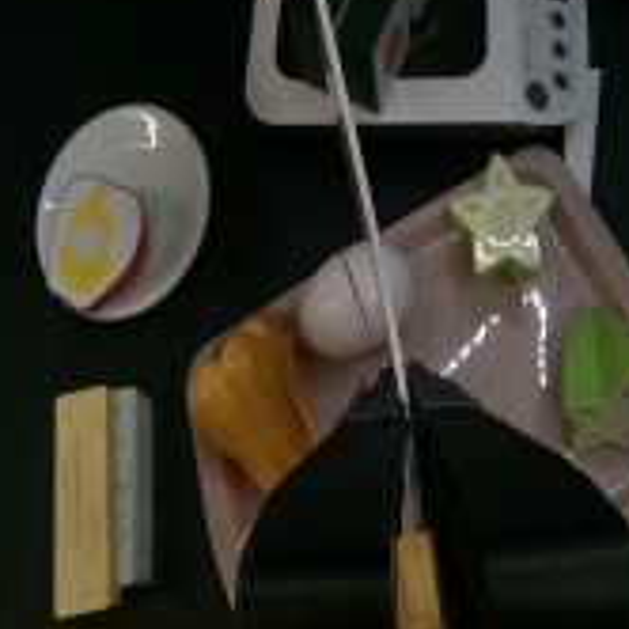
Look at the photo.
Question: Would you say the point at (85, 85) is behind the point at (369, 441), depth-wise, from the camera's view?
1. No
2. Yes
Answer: 2

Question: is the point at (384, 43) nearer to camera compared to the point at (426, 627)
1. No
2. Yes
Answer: 1

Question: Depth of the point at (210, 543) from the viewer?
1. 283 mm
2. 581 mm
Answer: 1

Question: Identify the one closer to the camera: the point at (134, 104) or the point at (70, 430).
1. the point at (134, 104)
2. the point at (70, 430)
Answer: 2

